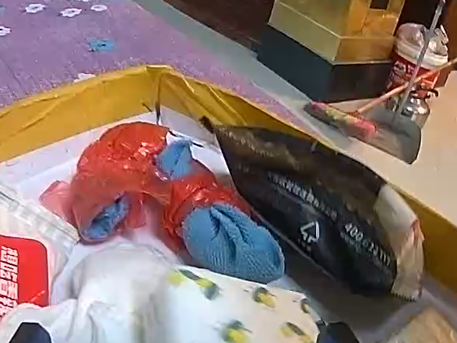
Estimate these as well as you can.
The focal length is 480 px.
Question: To reach the black snack bag at pixel (319, 210), which way would the yellow-rimmed box at pixel (62, 116) need to slide across the image, right or left?
Answer: right

Question: For moving the yellow-rimmed box at pixel (62, 116) to the black snack bag at pixel (319, 210), state the direction in the image: up or down.
Answer: down

Question: Is the black snack bag at pixel (319, 210) too wide for a 10 cm grip? (Y/N)
Answer: N

